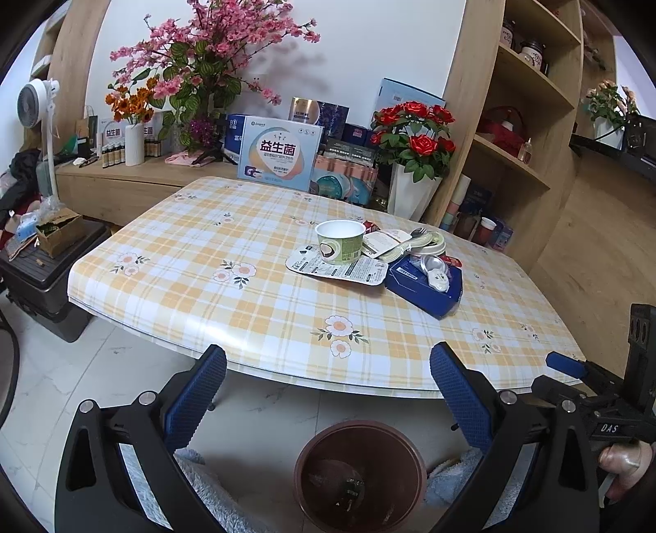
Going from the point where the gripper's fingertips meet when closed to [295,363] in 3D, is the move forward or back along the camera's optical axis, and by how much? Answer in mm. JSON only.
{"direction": "forward", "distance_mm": 158}

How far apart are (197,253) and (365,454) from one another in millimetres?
613

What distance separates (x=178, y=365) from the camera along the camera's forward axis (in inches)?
27.29

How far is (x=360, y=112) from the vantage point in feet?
3.038

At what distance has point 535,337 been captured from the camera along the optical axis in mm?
426

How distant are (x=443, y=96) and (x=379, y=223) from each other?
2.423 feet

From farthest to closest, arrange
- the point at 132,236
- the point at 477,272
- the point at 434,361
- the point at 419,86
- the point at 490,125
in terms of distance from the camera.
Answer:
the point at 419,86 > the point at 490,125 > the point at 477,272 > the point at 132,236 > the point at 434,361

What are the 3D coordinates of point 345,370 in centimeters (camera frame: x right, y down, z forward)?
(2.4, 12.1, 29.5)

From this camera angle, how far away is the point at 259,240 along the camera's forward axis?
0.476 meters

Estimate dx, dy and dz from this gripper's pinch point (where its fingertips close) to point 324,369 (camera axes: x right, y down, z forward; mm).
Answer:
(-1, 83, 162)

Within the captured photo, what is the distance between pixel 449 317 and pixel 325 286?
234 millimetres

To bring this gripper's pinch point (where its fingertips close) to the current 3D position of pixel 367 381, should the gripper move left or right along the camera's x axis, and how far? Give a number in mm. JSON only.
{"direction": "right", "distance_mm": 52}

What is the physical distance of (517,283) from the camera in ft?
2.095

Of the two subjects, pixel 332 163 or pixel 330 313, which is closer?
pixel 330 313

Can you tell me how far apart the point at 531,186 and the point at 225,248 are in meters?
1.126

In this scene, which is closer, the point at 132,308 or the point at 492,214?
the point at 132,308

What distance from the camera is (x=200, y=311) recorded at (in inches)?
11.87

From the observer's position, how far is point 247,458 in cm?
52.5

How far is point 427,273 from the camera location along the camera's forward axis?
16.72 inches

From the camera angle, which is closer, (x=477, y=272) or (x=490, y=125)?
(x=477, y=272)

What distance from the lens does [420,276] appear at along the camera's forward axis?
0.425 m

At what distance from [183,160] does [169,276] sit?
2.761ft

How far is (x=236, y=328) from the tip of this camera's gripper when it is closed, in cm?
20.4

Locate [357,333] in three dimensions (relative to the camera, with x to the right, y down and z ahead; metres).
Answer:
(0.043, 0.084, 0.339)

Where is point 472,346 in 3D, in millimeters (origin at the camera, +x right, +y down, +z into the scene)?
(249, 126, 365)

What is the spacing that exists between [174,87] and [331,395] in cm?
110.0

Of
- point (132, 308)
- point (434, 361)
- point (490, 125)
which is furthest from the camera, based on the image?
point (490, 125)
